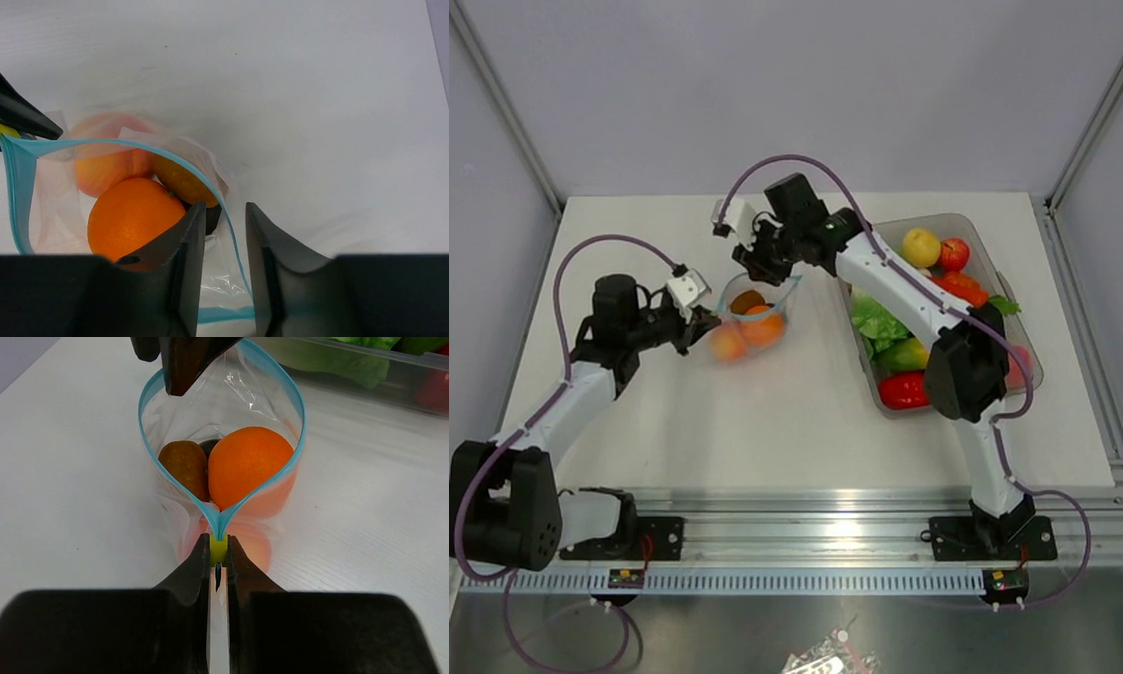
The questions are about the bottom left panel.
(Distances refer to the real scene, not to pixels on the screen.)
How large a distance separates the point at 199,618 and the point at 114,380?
1.388 ft

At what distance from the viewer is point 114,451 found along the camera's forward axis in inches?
14.09

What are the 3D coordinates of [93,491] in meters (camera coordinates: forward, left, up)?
(0.340, 0.165, 0.021)

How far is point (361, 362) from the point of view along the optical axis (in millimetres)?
291

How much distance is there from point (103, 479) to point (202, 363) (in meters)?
0.245

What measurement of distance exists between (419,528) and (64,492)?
1.363 ft

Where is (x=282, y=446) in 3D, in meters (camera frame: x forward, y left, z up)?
(0.219, -0.046, 0.050)

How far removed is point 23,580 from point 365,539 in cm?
38.3

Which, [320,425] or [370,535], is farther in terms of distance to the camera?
[320,425]

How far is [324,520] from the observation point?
0.299m

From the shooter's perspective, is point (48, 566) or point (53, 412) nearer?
point (48, 566)

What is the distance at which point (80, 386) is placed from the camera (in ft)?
1.329

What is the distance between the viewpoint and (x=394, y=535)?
0.286 metres

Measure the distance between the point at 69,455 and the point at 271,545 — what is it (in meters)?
0.291

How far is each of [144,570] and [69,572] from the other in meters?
0.088

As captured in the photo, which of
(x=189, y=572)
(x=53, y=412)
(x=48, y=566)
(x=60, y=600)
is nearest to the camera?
(x=60, y=600)

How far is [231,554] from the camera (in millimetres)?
110

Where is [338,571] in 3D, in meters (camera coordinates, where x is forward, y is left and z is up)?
(0.279, -0.116, -0.065)

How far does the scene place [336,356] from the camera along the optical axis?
293 millimetres

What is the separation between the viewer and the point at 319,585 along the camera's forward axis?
0.906ft

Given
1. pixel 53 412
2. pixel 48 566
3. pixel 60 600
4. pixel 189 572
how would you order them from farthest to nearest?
1. pixel 53 412
2. pixel 48 566
3. pixel 189 572
4. pixel 60 600

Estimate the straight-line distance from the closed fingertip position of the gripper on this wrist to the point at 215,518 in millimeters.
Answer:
22

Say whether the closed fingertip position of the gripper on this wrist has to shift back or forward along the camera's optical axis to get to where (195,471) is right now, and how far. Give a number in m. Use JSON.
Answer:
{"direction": "forward", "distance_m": 0.075}

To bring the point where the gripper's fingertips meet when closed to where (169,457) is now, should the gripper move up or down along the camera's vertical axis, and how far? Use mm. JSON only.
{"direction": "up", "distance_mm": 61}

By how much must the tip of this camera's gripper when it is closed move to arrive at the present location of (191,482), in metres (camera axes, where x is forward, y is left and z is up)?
(0.070, 0.026, 0.040)

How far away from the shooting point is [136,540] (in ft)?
1.025

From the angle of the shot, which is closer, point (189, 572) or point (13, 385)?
point (189, 572)
